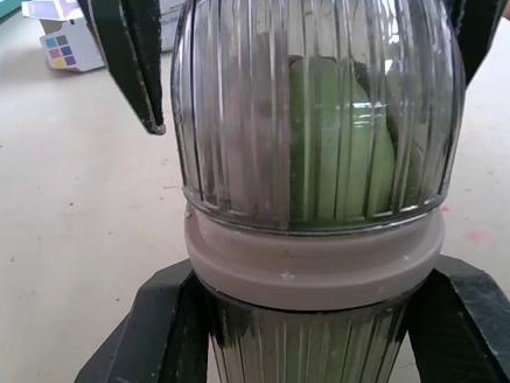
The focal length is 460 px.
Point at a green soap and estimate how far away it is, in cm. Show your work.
Position in the image: (341, 143)
Edge pixels: (292, 140), (391, 139)
Size in the image = √((391 − 292)² + (140 − 139)²) = 99 px
Actual size ≈ 1.3 cm
Depth = focal length × actual size / size in the image = 460 × 1.3 / 99 = 6.0 cm
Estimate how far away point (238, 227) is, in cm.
6.4
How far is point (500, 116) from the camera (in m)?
0.25
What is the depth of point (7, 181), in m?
0.21
